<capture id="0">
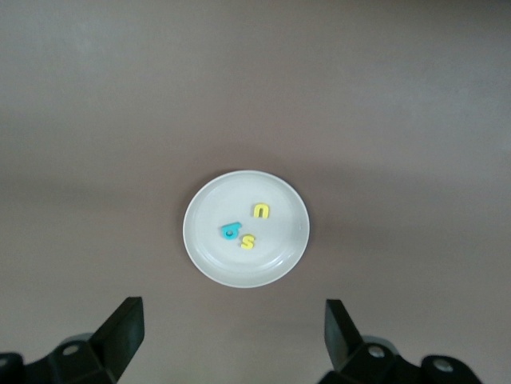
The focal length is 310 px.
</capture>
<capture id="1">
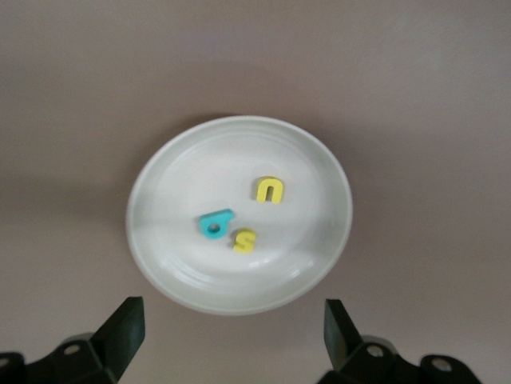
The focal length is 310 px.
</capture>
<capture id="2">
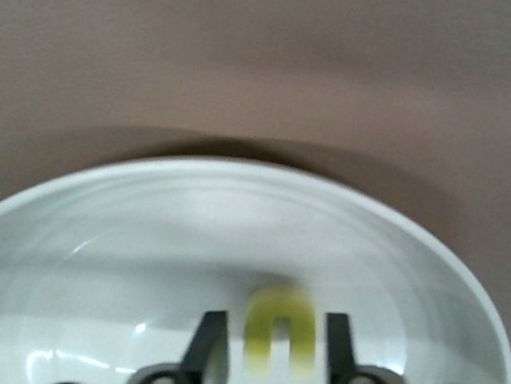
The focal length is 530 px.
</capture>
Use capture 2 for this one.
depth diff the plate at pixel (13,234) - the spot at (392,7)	2.4 cm
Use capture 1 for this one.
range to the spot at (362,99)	26.9 cm
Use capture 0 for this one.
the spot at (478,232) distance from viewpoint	54.0 cm
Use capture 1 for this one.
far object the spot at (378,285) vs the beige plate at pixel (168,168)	the spot at (378,285)
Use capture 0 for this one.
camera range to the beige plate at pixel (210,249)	50.7 cm
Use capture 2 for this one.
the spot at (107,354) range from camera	19.4 cm
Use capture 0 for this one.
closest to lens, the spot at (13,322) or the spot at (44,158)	the spot at (44,158)
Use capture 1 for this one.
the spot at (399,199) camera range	31.7 cm
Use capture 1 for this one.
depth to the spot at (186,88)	24.5 cm
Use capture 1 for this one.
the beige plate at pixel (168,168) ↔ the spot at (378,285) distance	27.2 cm
